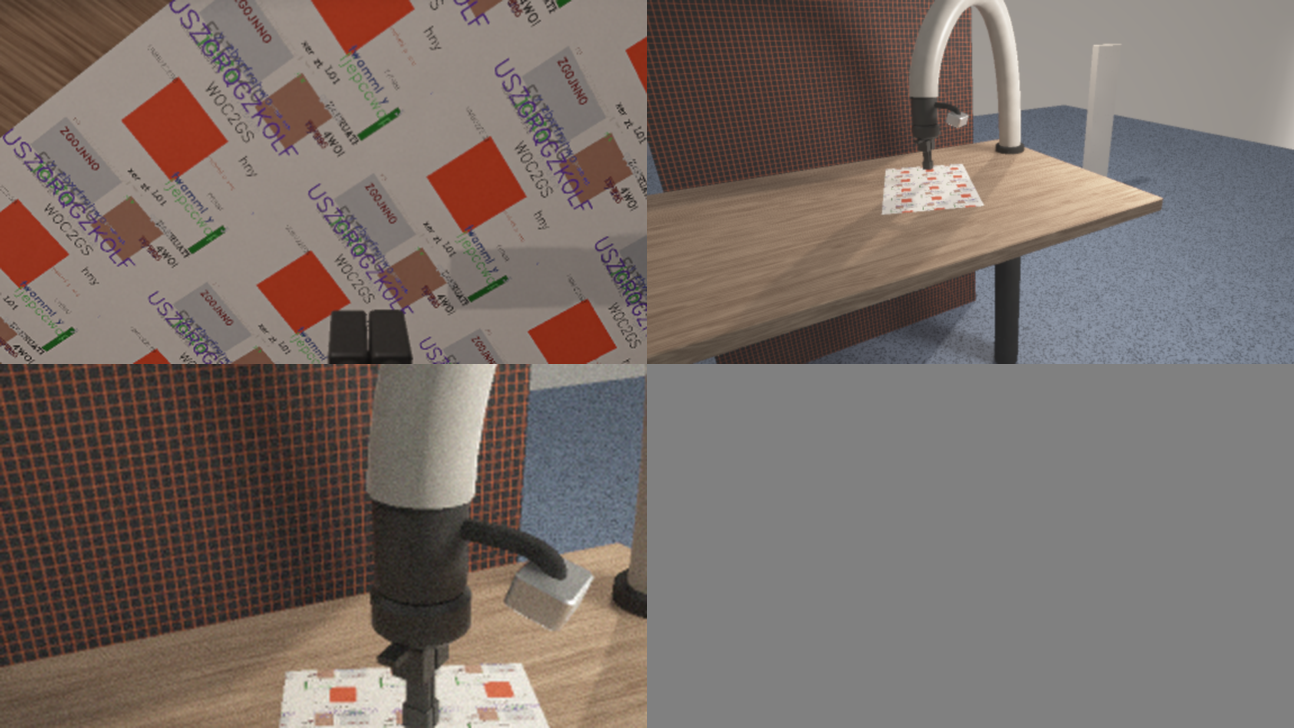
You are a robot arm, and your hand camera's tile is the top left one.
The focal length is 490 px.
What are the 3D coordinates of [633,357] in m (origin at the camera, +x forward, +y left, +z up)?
(0.163, -0.107, -0.061)

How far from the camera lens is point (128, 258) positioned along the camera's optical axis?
0.530ft

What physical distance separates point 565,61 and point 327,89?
0.223 ft

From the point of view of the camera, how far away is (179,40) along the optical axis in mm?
143

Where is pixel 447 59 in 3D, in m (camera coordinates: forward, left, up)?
(0.140, -0.035, 0.035)

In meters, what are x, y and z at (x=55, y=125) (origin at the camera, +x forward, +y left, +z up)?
(0.151, 0.079, 0.017)

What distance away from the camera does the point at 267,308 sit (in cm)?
16.4

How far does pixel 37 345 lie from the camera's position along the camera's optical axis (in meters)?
0.17

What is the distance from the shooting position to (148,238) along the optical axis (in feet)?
0.52

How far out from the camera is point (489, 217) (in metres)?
0.15

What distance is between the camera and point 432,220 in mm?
153

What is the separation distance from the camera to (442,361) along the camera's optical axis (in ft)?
0.55

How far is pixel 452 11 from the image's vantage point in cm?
13.7

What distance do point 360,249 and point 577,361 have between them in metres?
0.09
